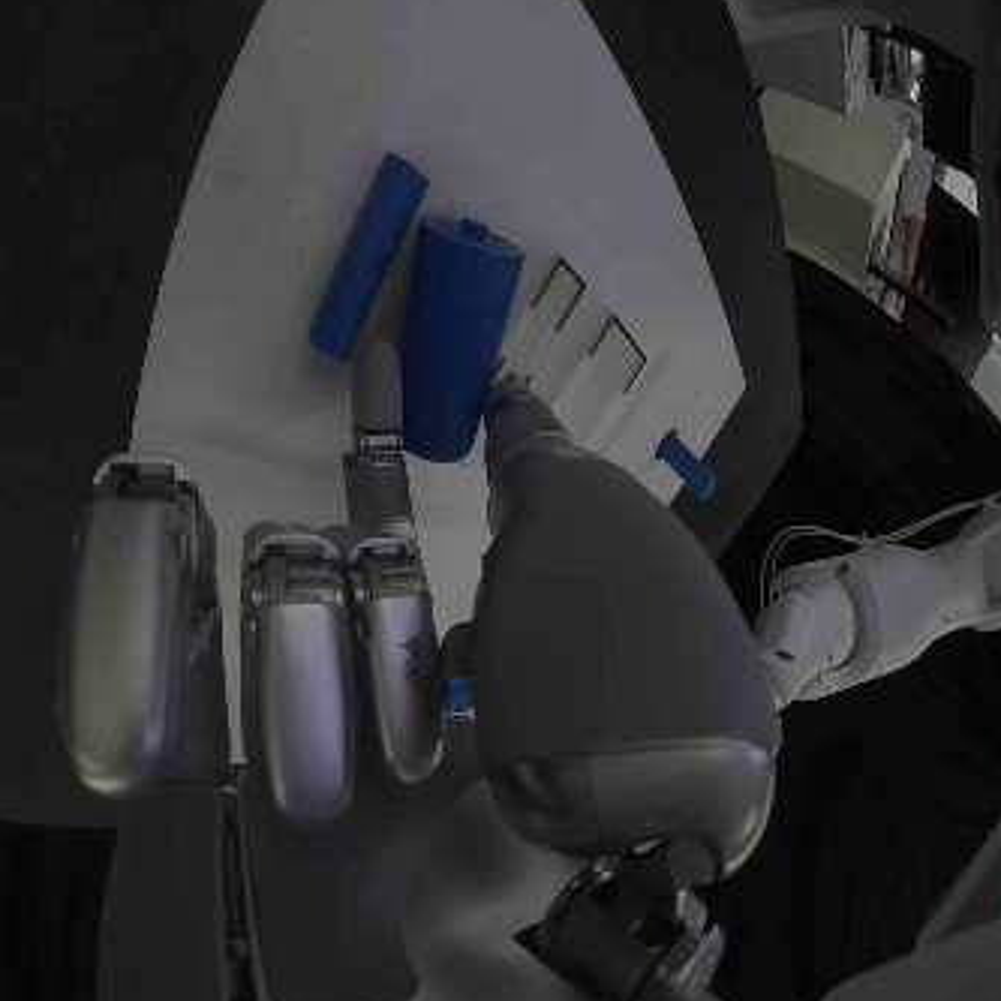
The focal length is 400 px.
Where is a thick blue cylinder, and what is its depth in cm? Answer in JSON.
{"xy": [467, 278], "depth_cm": 10.6}
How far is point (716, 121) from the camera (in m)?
0.15
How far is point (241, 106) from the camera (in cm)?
8.2
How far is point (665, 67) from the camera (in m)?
0.13
